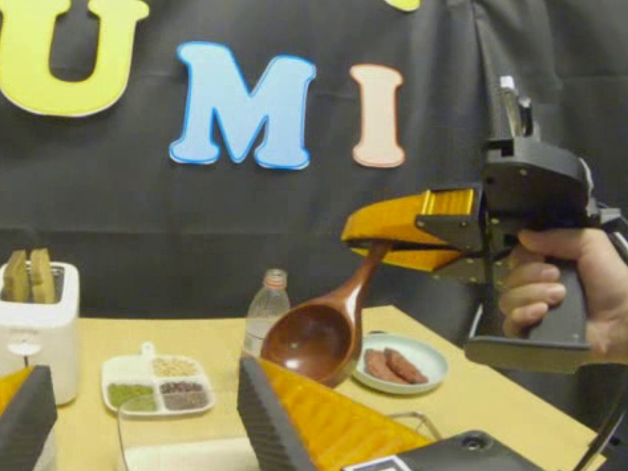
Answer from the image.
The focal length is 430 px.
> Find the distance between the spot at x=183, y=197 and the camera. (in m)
Around 0.944 metres
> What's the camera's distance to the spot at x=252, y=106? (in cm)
Around 96.4 centimetres
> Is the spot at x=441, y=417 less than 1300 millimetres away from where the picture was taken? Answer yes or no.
Yes
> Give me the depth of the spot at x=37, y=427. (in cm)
Around 10.6 centimetres
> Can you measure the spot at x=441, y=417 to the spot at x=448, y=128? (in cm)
Around 97.3 centimetres
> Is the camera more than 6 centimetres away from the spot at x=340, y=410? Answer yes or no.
Yes
